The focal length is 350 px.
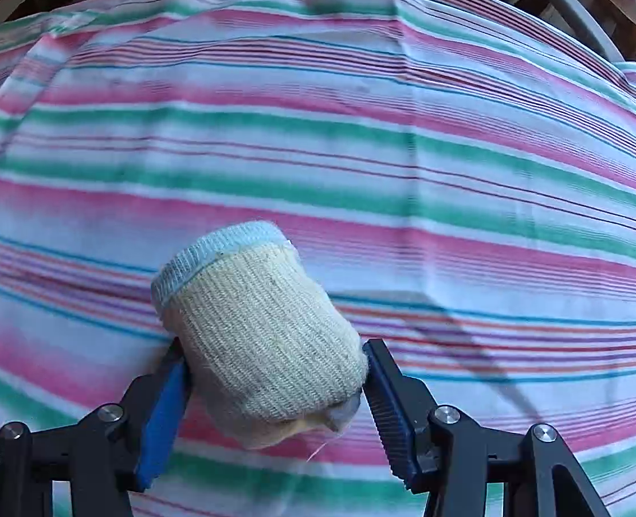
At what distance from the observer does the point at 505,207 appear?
179 millimetres

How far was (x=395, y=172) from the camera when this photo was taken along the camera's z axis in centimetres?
18.2

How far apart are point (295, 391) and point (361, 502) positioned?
72mm

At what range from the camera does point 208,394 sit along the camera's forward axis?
0.327 ft

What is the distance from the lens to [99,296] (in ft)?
0.473

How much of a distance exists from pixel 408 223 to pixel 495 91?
144 mm

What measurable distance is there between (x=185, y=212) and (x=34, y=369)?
114mm

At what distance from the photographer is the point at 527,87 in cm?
22.2

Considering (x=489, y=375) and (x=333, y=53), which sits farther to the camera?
(x=333, y=53)

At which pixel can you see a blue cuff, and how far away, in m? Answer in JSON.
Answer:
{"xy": [227, 245], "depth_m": 0.109}

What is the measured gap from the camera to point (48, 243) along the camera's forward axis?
0.494ft

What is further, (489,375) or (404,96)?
(404,96)

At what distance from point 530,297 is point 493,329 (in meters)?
0.031

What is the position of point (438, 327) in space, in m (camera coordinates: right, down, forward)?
(0.055, 0.031, 0.151)

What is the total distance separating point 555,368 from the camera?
145mm

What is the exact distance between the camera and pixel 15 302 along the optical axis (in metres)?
0.136

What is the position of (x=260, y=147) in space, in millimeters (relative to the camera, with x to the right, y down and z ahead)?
(-30, -60, 182)
